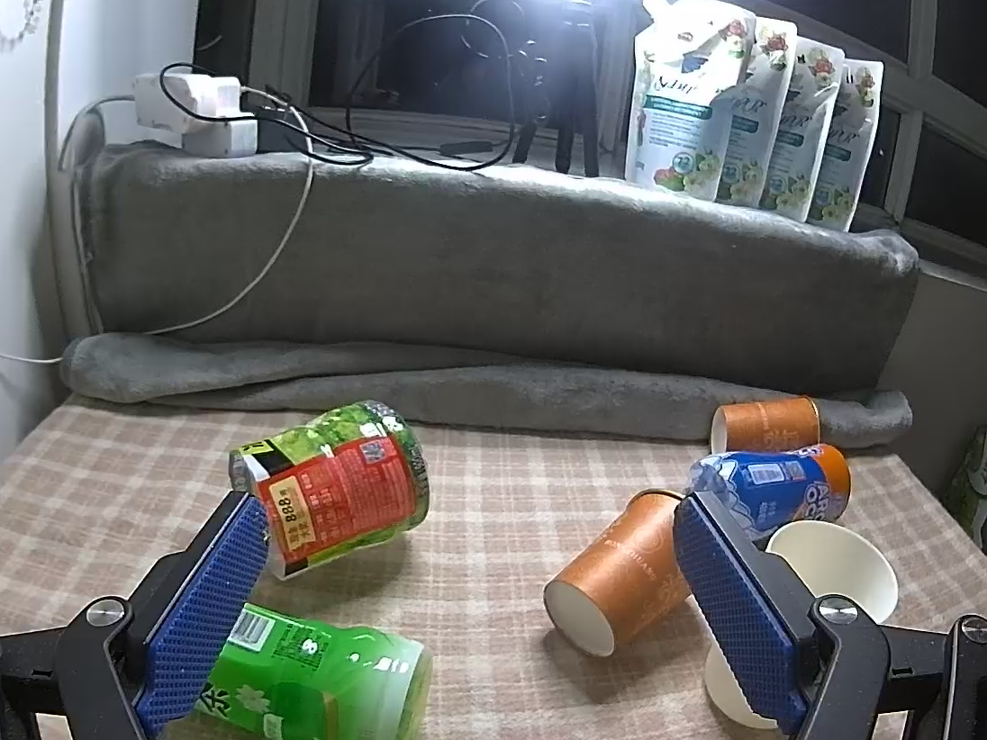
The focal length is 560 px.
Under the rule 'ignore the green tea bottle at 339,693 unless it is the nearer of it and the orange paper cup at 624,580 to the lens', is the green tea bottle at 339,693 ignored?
No
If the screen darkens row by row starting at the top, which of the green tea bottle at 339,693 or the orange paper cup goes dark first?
The orange paper cup
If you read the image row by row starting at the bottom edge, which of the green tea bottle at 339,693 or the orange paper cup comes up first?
The green tea bottle
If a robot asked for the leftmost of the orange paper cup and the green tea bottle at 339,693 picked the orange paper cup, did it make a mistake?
Yes
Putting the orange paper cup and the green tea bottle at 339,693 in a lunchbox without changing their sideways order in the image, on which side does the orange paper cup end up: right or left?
Right
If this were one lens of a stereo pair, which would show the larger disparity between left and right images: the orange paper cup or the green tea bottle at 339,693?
The green tea bottle
